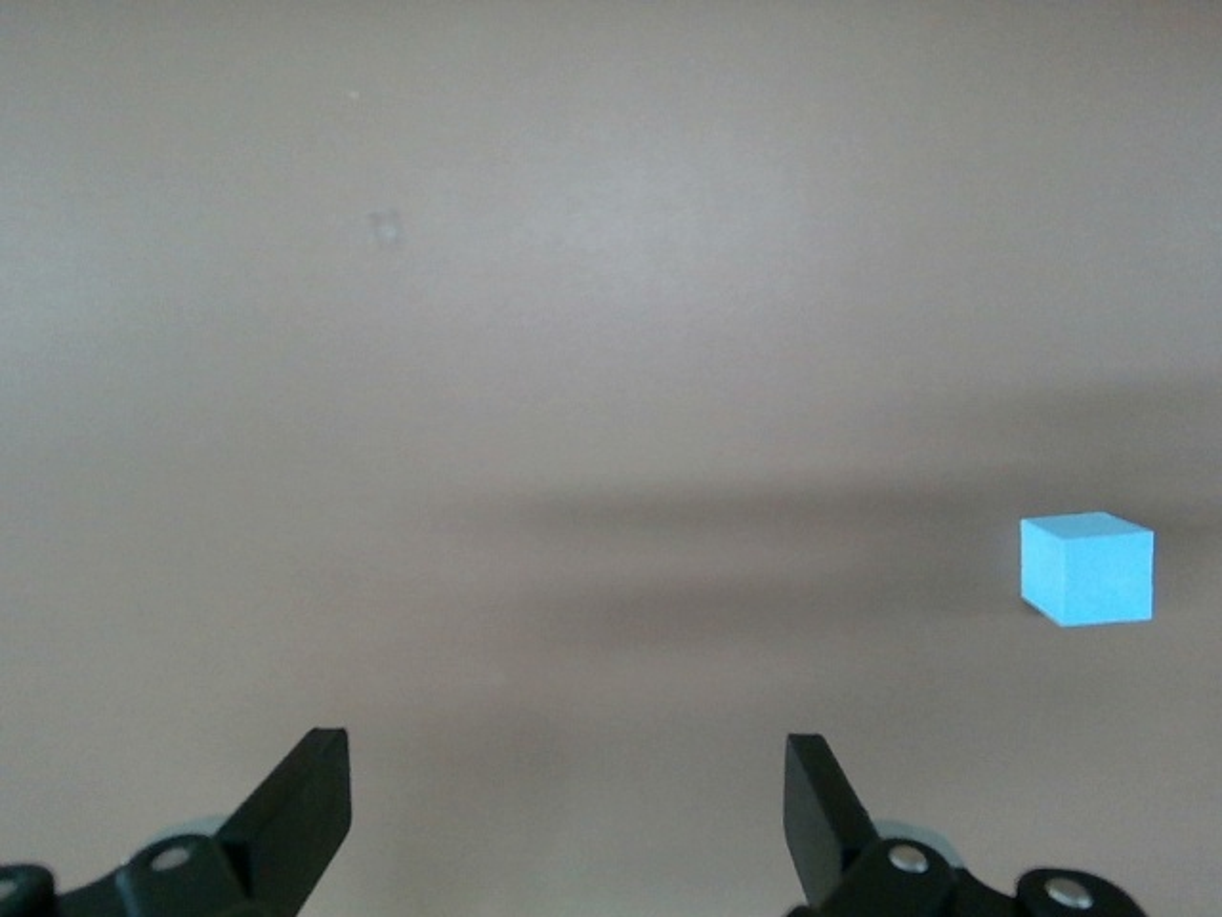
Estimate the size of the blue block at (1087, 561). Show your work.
True size ~ 8.2 cm
Endpoints: (1087, 512), (1087, 625)
Size in pixels = 625 - 512 = 113 px
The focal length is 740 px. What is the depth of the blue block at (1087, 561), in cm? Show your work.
Depth = focal length * true size / size in pixels = 740 * 8.2 / 113 = 53.7 cm
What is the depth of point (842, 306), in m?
0.524
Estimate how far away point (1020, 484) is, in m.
0.542
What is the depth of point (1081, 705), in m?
0.574
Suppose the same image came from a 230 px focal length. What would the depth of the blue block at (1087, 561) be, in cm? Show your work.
Depth = focal length * true size / size in pixels = 230 * 8.2 / 113 = 16.7 cm
